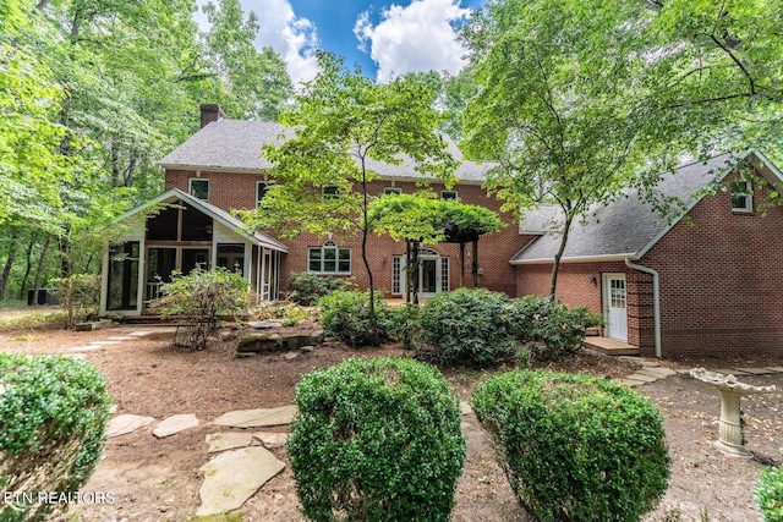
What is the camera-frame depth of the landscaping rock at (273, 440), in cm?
334.1
